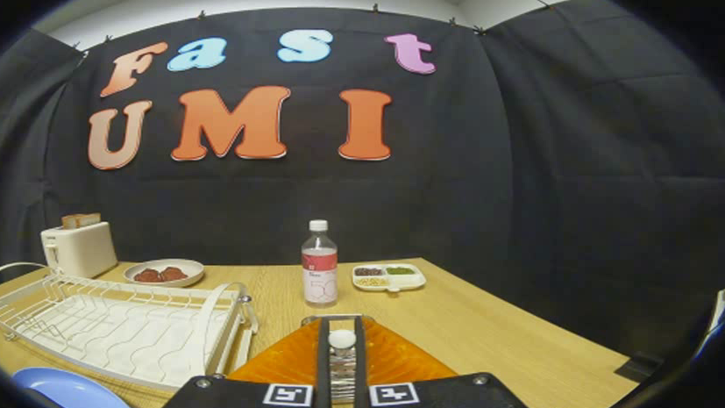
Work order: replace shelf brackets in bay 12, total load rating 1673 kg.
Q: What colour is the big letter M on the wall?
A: Orange
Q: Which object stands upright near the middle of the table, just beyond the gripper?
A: A plastic bottle
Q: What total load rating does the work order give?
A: 1673 kg
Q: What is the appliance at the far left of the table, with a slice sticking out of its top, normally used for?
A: It is used for toasting slices of bread.
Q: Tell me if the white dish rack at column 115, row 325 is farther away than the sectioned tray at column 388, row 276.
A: No
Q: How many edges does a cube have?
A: Twelve
